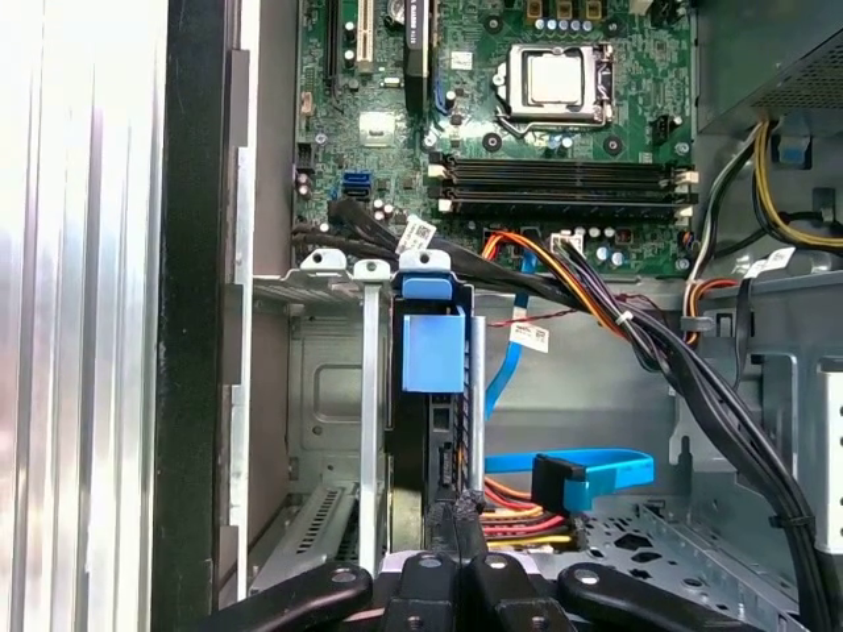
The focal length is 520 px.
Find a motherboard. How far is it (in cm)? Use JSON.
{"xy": [476, 117], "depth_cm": 31.9}
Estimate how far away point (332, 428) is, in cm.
32.5
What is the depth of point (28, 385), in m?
0.33
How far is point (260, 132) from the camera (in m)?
0.25
